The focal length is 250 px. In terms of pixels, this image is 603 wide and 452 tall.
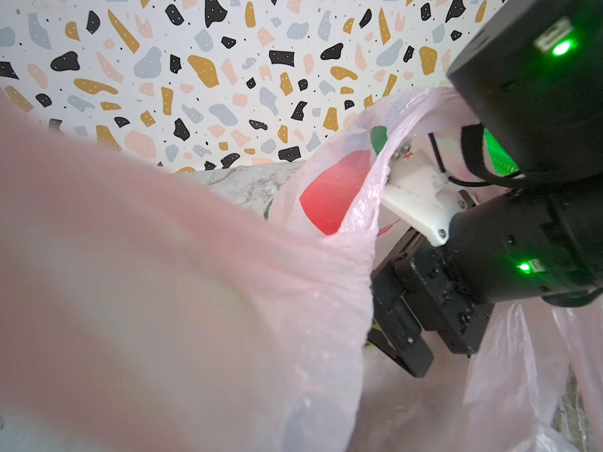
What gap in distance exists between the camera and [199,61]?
512 mm

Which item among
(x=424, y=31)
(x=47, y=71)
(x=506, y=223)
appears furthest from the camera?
(x=424, y=31)

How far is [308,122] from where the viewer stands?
62.4 cm

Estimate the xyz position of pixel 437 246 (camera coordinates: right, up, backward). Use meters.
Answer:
(0.081, -0.012, -0.148)

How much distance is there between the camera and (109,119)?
20.94 inches

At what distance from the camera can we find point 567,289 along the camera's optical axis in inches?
4.34

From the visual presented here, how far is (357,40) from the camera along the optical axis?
0.548 meters

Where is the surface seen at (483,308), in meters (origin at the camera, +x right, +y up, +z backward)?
(0.113, -0.048, -0.152)

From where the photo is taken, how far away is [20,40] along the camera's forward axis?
44.1 centimetres

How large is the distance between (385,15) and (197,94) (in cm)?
41.5

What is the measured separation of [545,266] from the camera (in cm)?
11.0

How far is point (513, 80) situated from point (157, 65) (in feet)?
1.944

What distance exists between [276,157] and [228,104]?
0.505 feet

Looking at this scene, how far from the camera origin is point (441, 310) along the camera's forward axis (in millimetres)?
138

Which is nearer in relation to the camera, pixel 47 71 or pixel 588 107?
pixel 588 107

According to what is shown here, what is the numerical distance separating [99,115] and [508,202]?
675 millimetres

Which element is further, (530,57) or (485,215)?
(485,215)

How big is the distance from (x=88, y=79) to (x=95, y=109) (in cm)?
5.1

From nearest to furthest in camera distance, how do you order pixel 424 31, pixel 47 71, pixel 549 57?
pixel 549 57, pixel 47 71, pixel 424 31

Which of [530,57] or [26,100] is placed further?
[26,100]

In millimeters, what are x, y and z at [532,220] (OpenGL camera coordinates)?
(102, 2, -110)

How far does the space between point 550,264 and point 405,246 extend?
0.066 m

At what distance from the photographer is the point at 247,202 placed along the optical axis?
497mm
